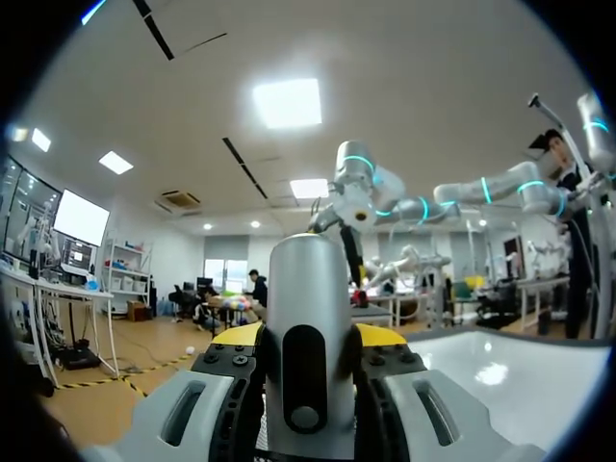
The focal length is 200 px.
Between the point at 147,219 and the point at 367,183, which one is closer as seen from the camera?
the point at 367,183

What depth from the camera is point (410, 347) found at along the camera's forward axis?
1.532ft

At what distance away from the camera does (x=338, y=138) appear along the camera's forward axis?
225.6 centimetres

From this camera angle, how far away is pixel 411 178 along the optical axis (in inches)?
116.83

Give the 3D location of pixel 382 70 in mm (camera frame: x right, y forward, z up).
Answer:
(620, 1279, 1493)

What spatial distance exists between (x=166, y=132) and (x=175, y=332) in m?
3.15

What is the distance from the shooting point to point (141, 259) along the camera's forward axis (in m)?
3.39

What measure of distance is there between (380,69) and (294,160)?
1711mm

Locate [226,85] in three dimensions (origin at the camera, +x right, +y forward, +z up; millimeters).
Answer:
(-814, 1394, 1446)

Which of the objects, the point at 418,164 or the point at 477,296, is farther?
the point at 418,164

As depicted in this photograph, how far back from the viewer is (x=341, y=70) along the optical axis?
1.34 m

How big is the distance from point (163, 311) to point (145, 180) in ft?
10.18

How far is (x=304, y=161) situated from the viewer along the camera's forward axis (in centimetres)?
271.0

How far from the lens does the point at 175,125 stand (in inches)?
68.39

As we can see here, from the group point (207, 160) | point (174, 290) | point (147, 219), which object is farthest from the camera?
point (174, 290)

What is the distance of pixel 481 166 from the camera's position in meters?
2.31

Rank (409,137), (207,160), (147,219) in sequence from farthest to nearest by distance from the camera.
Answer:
(147,219)
(207,160)
(409,137)

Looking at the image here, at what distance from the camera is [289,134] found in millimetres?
2183

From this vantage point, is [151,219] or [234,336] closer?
[234,336]

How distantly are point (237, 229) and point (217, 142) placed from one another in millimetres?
3164

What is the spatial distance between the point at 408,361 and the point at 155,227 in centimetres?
547.0

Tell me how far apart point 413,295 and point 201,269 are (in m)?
5.74

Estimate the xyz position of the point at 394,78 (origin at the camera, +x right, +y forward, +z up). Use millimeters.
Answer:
(750, 1341, 1478)
